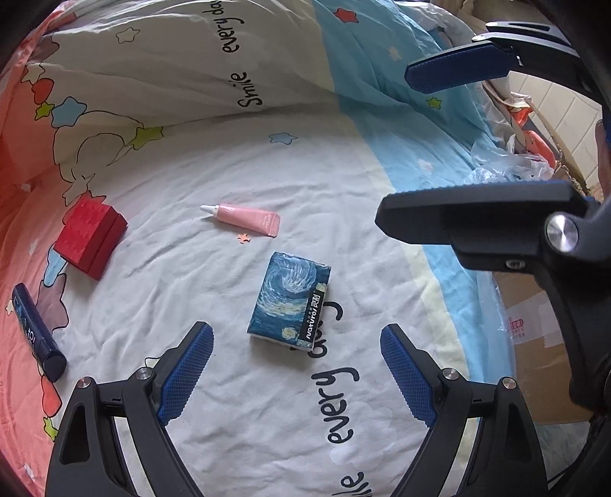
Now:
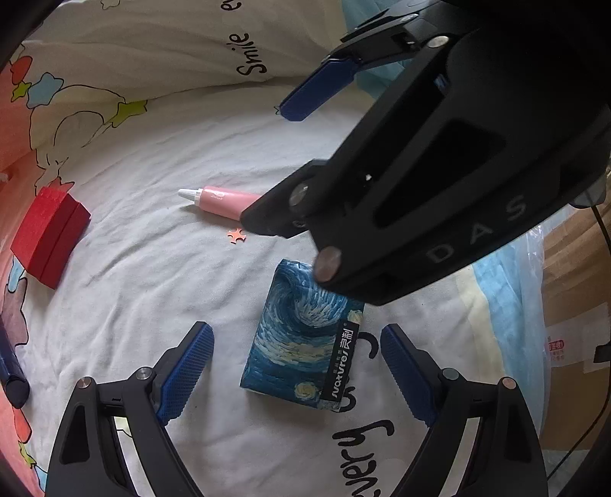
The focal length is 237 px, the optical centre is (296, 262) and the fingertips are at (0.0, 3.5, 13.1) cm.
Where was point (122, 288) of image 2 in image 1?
[161, 275]
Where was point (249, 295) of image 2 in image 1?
[253, 277]
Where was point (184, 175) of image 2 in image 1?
[203, 193]
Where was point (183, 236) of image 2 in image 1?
[205, 239]
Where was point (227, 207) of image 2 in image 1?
[236, 218]
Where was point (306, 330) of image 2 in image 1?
[289, 294]
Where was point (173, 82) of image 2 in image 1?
[185, 113]
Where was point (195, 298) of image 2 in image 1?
[216, 280]
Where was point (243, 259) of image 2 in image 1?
[249, 253]
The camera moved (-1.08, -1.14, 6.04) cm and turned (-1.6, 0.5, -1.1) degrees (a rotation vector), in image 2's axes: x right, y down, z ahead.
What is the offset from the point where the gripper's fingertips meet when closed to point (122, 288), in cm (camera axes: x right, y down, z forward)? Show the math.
In image 1: (161, 275)
Lens distortion: too large to triangulate
Depth ≈ 11.3 cm
Right of the camera ≈ -10.5 cm
Down from the camera ≈ 1.6 cm
From the fingertips = (right, down, depth) − fingertips = (-10.5, 1.6, 11.3) − (0.0, 3.5, 13.1) = (-10.5, -1.9, -1.8) cm
Between the fingers? no
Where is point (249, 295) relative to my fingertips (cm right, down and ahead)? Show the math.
In image 1: (253, 277)
Lens distortion: small
With the camera's turn undone = (253, 277) rotated by (1.6, -0.5, 1.1) degrees = (251, 270)
Parallax in y = 270 − 295 = -25 px
Pixels from centre = 270 − 262 = 8 px
Depth = (focal length × move down − pixels from centre × move ahead) / parallax = (237 × (-1.14) − 8 × 6.04) / (-25) = (-270.18 − 48.32) / (-25) = -318.5 / (-25) = 12.7 cm
Right of the camera = (x − centre x) × depth / focal length = (249 − 296) × 12.7 / 237 = -2.5 cm
Down from the camera = (y − centre y) × depth / focal length = (295 − 262) × 12.7 / 237 = 1.8 cm
From the fingertips = (right, down, depth) − fingertips = (-2.5, 1.8, 12.7) − (0.0, 3.5, 13.1) = (-2.5, -1.7, -0.4) cm
Between the fingers? maybe
